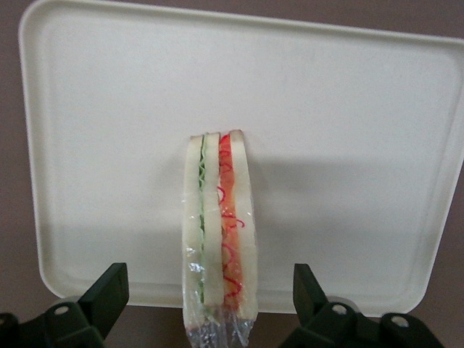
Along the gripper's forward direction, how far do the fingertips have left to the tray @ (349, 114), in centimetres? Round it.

10

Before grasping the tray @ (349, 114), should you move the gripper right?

Yes.

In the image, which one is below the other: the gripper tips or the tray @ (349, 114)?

The gripper tips.

